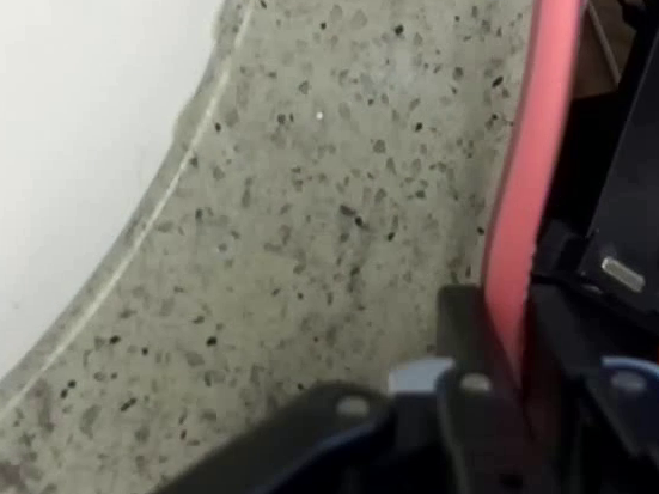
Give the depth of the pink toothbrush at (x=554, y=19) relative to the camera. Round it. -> 15 centimetres
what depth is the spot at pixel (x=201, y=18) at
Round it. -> 26 centimetres
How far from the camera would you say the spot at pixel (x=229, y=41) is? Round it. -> 23 centimetres
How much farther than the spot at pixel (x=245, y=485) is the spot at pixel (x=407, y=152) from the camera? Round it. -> 14 centimetres
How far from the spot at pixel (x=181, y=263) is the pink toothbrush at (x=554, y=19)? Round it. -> 12 centimetres
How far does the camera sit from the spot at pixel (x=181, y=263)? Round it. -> 23 centimetres
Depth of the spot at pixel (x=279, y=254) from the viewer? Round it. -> 24 centimetres
